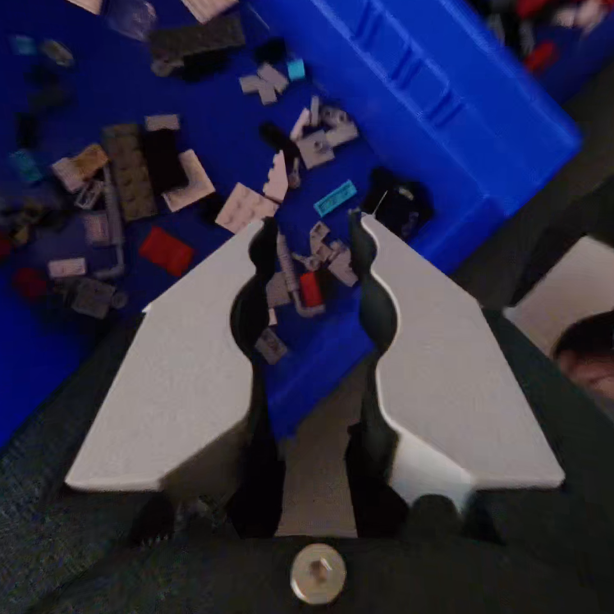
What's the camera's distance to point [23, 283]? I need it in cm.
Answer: approximately 21.5 cm
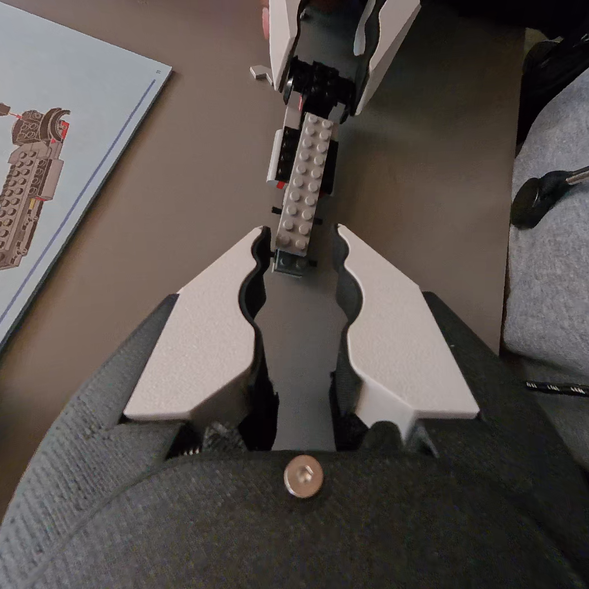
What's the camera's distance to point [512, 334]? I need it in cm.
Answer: approximately 18.3 cm
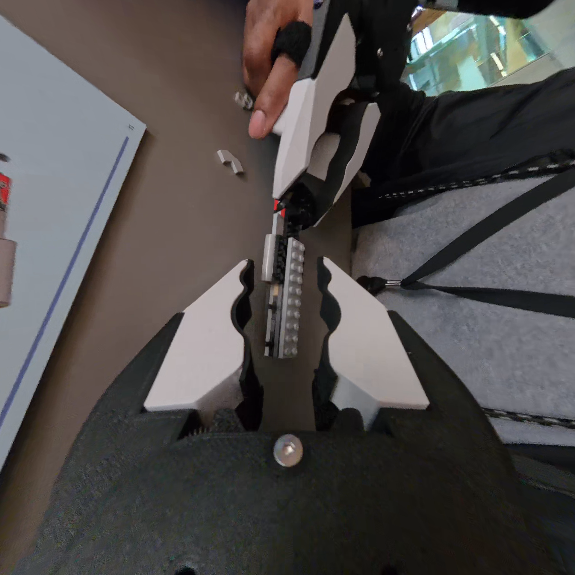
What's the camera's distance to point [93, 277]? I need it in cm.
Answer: approximately 10.1 cm
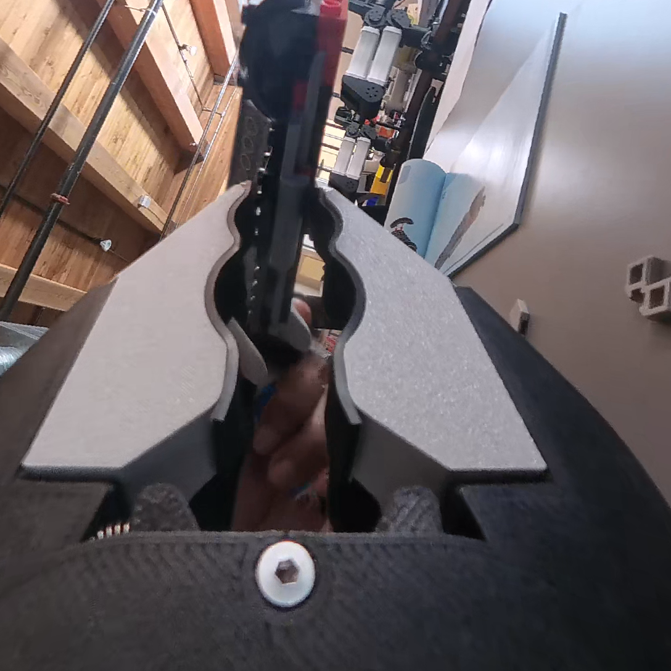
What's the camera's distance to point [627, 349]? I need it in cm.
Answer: approximately 12.9 cm
